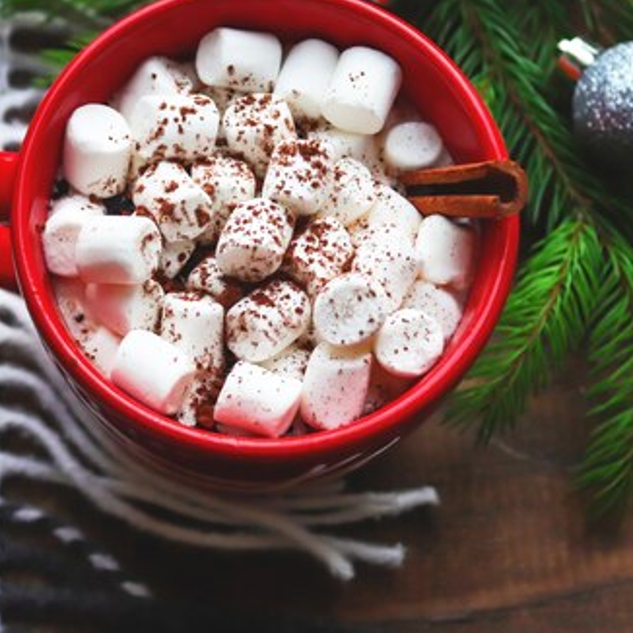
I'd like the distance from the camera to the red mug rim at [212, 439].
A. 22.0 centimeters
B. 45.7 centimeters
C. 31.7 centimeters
B
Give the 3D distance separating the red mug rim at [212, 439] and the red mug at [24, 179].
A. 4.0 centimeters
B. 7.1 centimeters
B
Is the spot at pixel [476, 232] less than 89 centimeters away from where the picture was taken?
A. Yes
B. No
A
